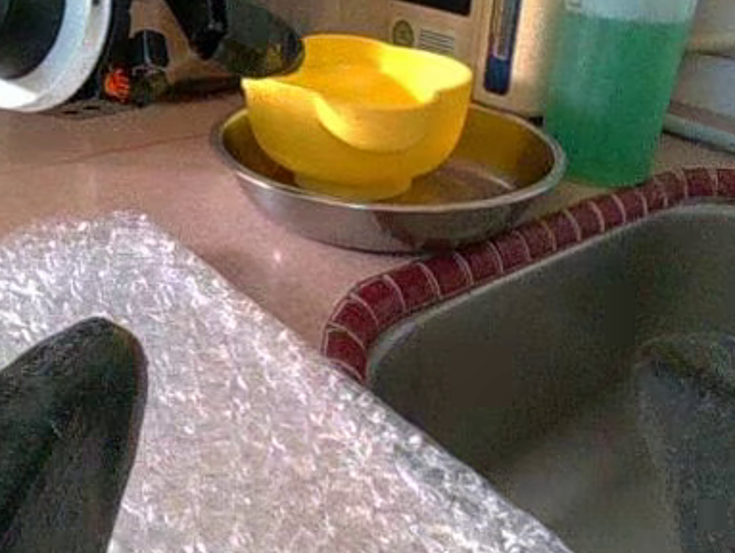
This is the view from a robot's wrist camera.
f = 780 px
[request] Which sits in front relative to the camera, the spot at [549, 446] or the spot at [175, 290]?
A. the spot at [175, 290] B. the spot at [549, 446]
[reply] A
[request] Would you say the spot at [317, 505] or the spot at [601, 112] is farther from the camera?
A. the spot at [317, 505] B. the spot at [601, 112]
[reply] B
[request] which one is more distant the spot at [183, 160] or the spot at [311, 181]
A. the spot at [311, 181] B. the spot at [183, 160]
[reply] B
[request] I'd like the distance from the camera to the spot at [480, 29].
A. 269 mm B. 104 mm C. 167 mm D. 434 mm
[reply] D
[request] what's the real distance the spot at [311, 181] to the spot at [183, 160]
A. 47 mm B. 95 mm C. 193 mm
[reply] B
